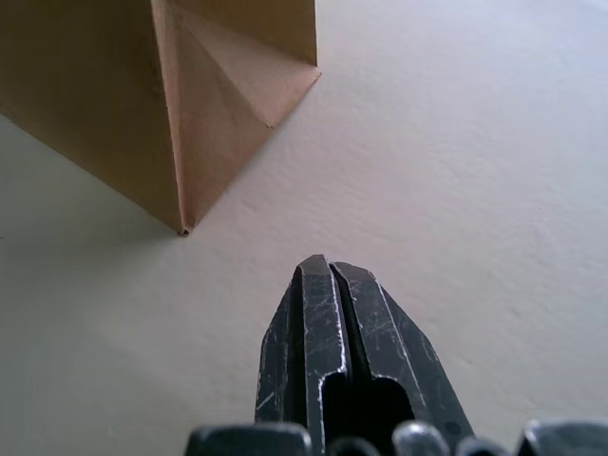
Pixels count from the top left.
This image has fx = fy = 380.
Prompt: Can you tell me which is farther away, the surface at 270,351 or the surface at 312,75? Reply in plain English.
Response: That would be the surface at 312,75.

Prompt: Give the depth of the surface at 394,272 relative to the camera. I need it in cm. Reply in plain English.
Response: The surface at 394,272 sits about 12.4 cm away.

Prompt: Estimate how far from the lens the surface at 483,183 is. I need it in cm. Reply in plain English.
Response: The surface at 483,183 sits about 14.1 cm away.

